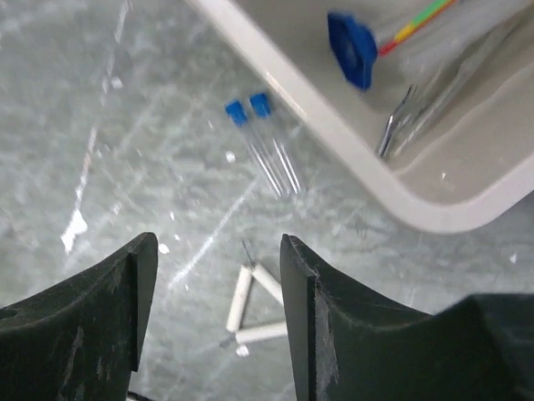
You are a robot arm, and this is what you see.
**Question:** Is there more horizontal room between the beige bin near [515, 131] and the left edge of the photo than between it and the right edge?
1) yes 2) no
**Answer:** 1

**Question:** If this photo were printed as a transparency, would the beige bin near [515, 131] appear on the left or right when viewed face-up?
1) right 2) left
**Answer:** 1

